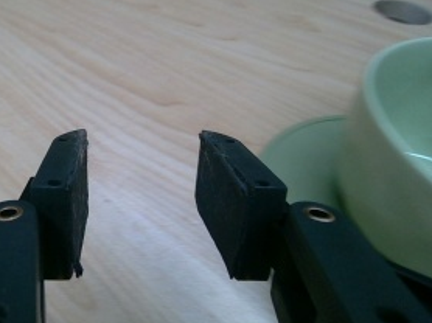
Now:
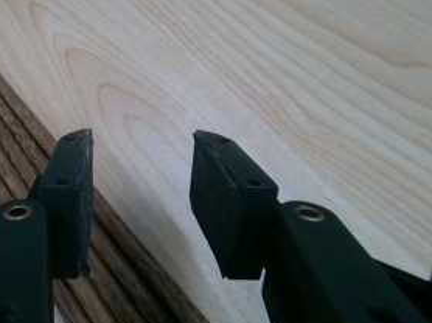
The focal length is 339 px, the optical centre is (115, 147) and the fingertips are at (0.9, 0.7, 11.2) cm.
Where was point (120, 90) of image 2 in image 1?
out of view
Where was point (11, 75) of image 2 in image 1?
out of view
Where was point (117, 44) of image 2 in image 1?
out of view
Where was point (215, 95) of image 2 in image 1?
[35, 143]
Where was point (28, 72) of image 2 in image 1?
out of view
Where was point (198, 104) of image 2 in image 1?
[23, 152]
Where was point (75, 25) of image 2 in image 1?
out of view
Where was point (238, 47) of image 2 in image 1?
[55, 107]
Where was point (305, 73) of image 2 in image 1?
[101, 119]
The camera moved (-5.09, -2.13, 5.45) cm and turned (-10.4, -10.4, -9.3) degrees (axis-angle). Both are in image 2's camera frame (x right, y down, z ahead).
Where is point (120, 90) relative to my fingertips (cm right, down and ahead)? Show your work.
Same point in image 1: out of view, so can't triangulate
Depth by eye ≈ 15.3 cm
Right of the camera = (x - centre x) × depth / focal length = (120 - 115) × 15.3 / 339 = 0.2 cm
Down from the camera = (y - centre y) × depth / focal length = (90 - 147) × 15.3 / 339 = -2.6 cm
From the fingertips = (right, down, depth) - fingertips = (0.2, -2.6, 15.3) - (0.9, 0.7, 11.2) = (-0.7, -3.3, 4.1) cm
Is that point where the fingertips would close? no
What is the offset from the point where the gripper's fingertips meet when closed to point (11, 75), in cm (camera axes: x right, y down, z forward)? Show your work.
Same point in image 1: out of view, so can't triangulate
Depth by eye ≈ 16.2 cm
Right of the camera = (x - centre x) × depth / focal length = (11 - 115) × 16.2 / 339 = -5.0 cm
Down from the camera = (y - centre y) × depth / focal length = (75 - 147) × 16.2 / 339 = -3.4 cm
From the fingertips = (right, down, depth) - fingertips = (-5.0, -3.4, 16.2) - (0.9, 0.7, 11.2) = (-5.9, -4.1, 5.0) cm
Is that point where the fingertips would close? no
